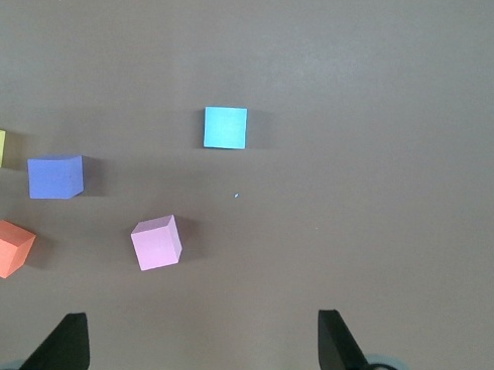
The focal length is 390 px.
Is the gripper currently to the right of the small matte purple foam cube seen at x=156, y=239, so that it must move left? Yes.
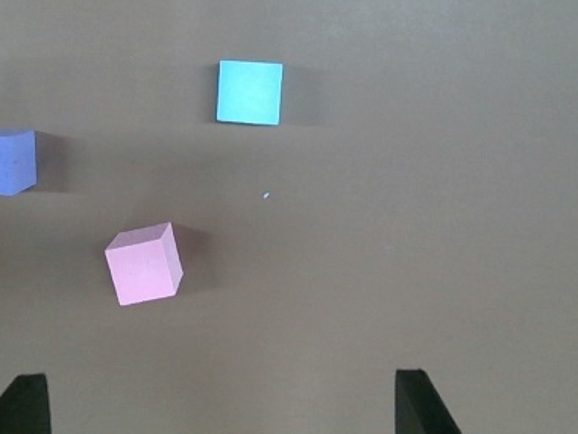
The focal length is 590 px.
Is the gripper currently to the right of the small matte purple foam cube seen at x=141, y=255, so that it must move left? Yes.
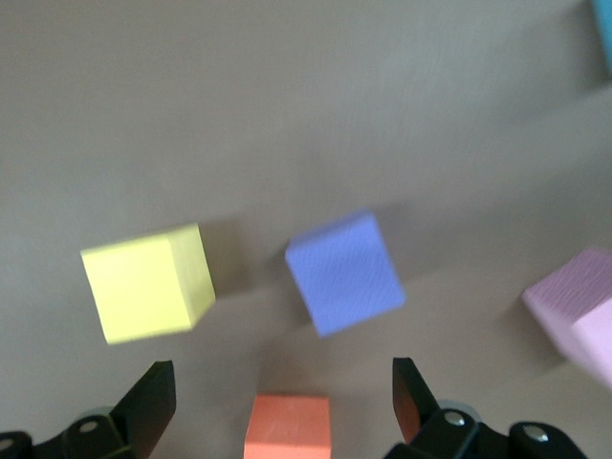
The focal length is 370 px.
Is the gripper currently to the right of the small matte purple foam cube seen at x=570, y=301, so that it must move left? No.
